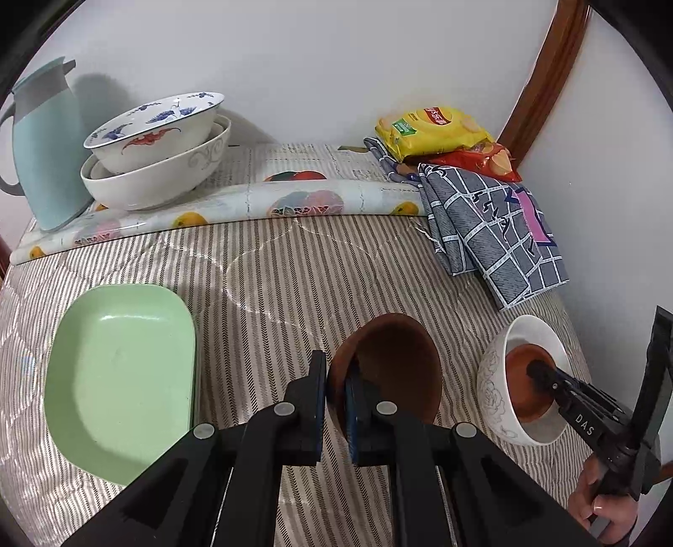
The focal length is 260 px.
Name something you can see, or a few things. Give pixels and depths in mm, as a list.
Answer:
- dark brown bowl (390,371): 139 mm
- green dish (122,378): 143 mm

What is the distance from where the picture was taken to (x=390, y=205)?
0.939 ft

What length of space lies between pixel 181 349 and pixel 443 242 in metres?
0.286

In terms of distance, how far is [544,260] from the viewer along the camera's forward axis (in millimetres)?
307

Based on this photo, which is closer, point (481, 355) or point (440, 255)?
point (481, 355)

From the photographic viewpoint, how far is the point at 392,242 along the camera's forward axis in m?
0.285

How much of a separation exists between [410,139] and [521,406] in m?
0.361

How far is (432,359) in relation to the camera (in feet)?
0.429

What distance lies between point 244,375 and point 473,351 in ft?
0.703

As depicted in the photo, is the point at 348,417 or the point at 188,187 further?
the point at 188,187

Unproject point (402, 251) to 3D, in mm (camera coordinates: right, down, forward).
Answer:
(79, -46, 280)

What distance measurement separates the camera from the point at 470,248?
25.1 cm

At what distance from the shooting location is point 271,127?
1.133 feet

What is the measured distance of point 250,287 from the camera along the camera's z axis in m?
0.219

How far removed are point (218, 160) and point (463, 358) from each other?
1.084ft

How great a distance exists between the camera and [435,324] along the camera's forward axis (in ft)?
0.782

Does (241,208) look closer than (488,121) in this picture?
Yes

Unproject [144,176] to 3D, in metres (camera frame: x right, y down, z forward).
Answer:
(-0.170, -0.105, 0.171)
